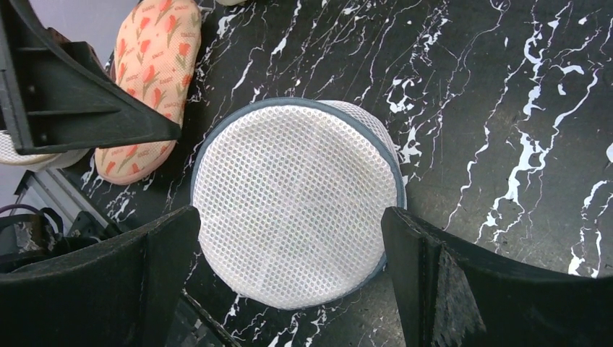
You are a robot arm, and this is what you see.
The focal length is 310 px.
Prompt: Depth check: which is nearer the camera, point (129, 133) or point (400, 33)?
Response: point (129, 133)

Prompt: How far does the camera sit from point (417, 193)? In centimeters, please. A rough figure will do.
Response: 31 centimetres

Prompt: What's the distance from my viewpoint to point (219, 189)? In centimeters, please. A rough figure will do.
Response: 23 centimetres

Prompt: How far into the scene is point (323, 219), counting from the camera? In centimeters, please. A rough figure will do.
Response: 22 centimetres

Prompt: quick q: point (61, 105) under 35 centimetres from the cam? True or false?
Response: true

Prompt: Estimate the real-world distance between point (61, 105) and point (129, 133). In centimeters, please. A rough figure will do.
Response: 4 centimetres

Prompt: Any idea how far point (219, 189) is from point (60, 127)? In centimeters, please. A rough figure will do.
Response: 11 centimetres

